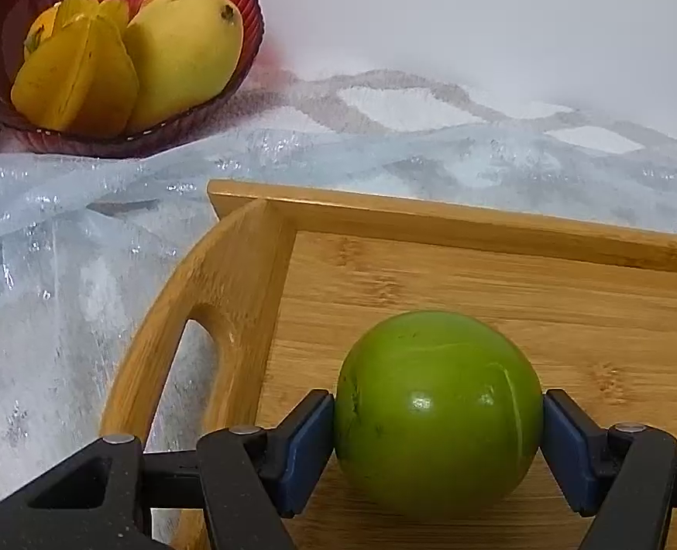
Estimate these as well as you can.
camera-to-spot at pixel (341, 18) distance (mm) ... 488
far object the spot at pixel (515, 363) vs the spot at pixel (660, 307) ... spot at pixel (660, 307)
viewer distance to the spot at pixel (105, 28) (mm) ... 272
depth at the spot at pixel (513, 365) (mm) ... 131
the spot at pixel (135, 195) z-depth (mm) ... 277
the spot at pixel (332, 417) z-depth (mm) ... 137
